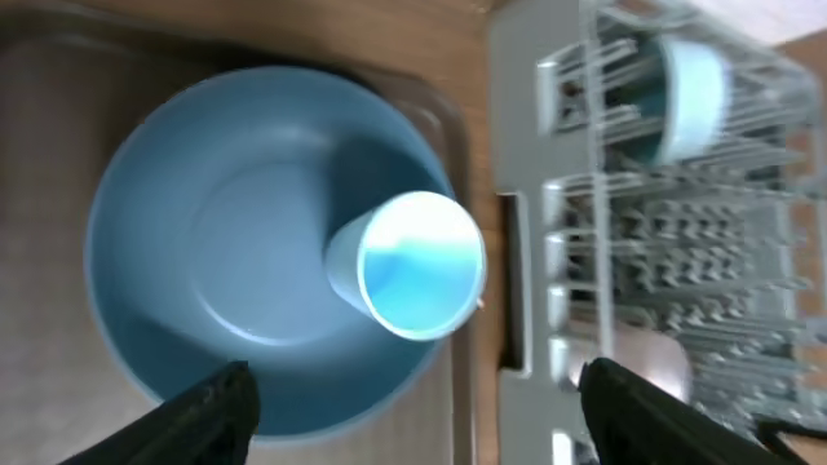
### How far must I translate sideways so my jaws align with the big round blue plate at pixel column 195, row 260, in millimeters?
Best guess: 126 mm left.

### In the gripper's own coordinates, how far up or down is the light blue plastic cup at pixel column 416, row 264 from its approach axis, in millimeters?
It's 64 mm down in the gripper's frame.

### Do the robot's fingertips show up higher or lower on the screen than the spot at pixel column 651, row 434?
In the image, the robot's fingertips appear higher than the spot at pixel column 651, row 434.

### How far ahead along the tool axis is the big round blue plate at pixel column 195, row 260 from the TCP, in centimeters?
13.7 cm.

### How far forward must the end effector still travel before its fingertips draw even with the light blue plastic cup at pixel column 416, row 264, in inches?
Close to 6.4 in.

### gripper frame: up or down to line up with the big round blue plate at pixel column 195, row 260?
The gripper should go down.

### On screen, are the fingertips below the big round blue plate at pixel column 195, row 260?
Yes.

